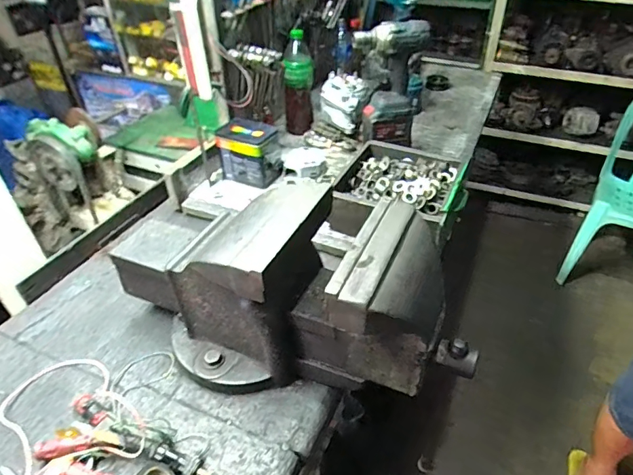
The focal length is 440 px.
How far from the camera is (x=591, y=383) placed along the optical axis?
1.679 metres

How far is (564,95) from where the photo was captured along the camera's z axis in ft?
7.493

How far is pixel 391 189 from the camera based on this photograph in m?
0.927

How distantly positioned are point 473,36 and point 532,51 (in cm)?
36.1

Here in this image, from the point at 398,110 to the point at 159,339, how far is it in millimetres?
729

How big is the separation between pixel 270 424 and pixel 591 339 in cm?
186.0

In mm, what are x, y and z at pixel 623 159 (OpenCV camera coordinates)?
(1559, -395, 2159)

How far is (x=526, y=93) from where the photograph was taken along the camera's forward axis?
2.291m

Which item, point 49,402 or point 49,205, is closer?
point 49,402

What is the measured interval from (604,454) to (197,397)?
1.248m

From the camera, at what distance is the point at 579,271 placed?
2.318m

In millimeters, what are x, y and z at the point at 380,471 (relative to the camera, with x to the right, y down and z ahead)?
(200, 719, 1355)

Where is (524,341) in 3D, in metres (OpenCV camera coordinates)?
(0.868, 0.434, 1.794)

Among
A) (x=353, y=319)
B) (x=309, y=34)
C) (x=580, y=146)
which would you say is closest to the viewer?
(x=353, y=319)

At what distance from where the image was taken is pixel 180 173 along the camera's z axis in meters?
1.012

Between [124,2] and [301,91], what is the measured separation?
0.866m

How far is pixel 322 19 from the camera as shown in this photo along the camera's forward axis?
1.312 metres

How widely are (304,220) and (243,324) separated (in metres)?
0.186

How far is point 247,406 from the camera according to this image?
67.8 centimetres

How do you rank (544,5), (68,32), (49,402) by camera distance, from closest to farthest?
(49,402)
(68,32)
(544,5)

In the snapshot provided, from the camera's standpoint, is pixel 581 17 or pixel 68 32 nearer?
pixel 68 32

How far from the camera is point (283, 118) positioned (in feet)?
4.284
